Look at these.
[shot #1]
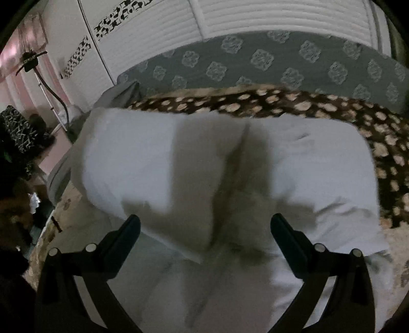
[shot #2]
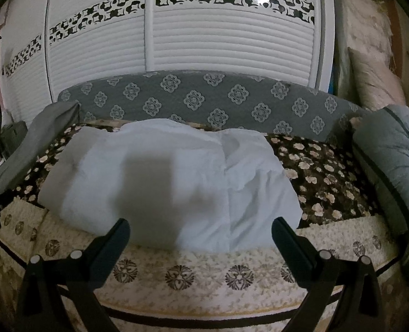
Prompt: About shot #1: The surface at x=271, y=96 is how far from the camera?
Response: about 15.8 in

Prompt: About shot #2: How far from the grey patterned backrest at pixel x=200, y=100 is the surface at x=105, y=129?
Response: about 15.9 in

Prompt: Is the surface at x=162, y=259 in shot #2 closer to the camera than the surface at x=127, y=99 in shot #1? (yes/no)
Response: yes

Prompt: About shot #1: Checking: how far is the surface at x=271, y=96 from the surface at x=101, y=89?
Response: about 57.9 in

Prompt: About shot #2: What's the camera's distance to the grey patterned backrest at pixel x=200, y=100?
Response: about 25.3 in

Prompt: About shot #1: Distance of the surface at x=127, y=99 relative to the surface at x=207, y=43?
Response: about 16.8 in

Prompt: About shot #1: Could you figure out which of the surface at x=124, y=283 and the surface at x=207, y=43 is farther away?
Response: the surface at x=207, y=43

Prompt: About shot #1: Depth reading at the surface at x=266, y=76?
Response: about 17.3 in

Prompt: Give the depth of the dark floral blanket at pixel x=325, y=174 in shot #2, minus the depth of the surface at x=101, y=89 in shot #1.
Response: -25.8 in

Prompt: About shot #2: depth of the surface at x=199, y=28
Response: about 26.0 in

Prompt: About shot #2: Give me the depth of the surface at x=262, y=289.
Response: about 8.3 in

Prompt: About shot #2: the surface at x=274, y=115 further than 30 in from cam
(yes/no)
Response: no

